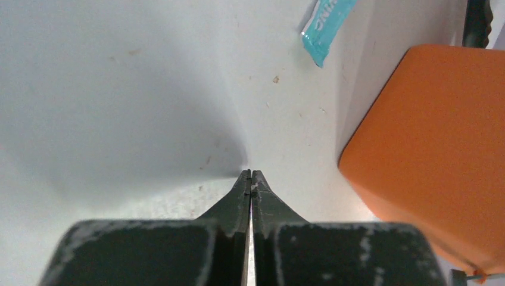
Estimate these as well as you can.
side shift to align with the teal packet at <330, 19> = Right: 4 cm.
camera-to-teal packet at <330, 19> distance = 14 cm.
